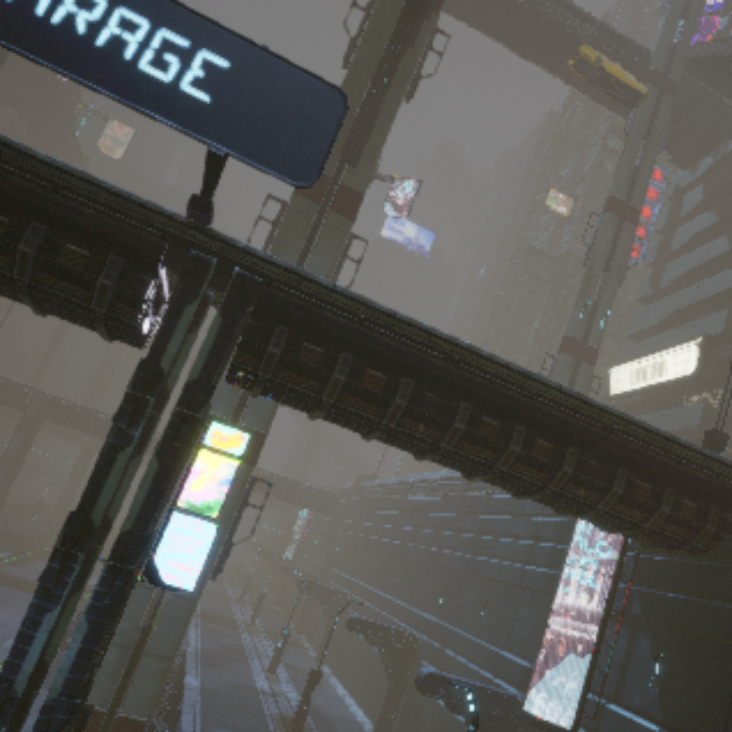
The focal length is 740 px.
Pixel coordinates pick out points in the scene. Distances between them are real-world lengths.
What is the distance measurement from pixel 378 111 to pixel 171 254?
1320 centimetres

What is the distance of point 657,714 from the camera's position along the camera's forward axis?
16571 mm

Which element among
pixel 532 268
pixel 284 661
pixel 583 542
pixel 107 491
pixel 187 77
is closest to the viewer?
pixel 187 77

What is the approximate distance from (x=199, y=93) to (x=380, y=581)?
37728 mm

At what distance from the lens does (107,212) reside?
14569mm

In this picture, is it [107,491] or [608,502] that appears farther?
[608,502]

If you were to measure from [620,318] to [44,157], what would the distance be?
65888mm

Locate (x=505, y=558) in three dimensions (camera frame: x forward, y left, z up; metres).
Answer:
(28.59, -5.68, -7.74)

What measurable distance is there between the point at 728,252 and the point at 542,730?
3370cm

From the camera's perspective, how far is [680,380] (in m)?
41.7

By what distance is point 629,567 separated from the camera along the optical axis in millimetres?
19613

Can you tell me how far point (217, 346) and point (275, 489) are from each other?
5486 cm

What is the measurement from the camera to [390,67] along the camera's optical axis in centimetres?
2608

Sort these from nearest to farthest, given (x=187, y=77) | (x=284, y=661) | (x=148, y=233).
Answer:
1. (x=187, y=77)
2. (x=148, y=233)
3. (x=284, y=661)

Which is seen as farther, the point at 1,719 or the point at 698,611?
the point at 698,611

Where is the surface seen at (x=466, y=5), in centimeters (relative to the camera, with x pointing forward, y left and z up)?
(4697, -661, 2231)

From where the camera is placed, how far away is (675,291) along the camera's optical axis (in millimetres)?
49465

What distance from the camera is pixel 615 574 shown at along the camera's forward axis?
19.7 metres

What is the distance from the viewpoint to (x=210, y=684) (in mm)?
34759

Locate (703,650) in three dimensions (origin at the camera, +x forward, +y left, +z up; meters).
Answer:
(15.92, -7.96, -6.73)

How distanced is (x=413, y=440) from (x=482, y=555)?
17.3 m

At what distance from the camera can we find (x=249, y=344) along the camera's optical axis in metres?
15.1

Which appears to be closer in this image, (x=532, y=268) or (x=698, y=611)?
(x=698, y=611)
